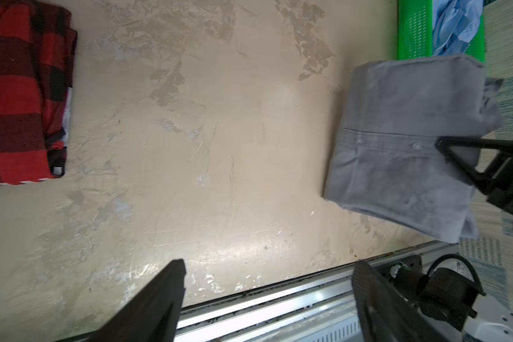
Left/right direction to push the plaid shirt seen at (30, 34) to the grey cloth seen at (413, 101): right.
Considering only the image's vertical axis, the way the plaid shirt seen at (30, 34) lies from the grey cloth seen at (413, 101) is up.
